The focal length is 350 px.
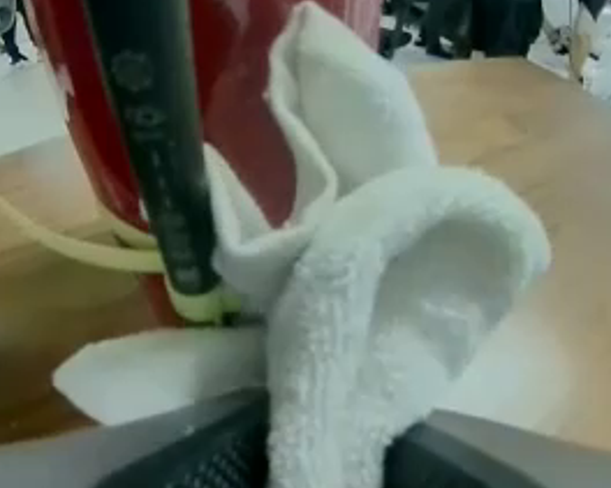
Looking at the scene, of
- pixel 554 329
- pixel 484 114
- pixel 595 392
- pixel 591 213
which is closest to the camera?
pixel 595 392

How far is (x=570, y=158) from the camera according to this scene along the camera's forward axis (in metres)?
0.308

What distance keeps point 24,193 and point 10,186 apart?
0.027 meters

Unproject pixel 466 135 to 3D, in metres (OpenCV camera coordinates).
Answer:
(0.164, -0.110, 0.323)

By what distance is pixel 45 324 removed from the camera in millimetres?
175

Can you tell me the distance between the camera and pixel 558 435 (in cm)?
13.7

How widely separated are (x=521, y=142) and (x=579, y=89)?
332 millimetres

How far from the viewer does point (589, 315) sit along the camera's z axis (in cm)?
18.2

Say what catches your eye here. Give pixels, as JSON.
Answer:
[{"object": "white terry cloth", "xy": [369, 301]}]

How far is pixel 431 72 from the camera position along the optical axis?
1.445 feet

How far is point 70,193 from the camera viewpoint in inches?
10.13

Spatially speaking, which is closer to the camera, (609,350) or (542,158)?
(609,350)

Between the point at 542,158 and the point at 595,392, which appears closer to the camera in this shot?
the point at 595,392

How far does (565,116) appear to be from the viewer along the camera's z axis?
380mm

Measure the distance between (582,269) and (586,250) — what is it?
0.077ft

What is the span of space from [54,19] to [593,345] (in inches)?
10.99

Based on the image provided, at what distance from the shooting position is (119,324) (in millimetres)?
180

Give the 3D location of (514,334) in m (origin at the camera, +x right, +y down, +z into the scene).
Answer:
(0.117, 0.053, 0.176)
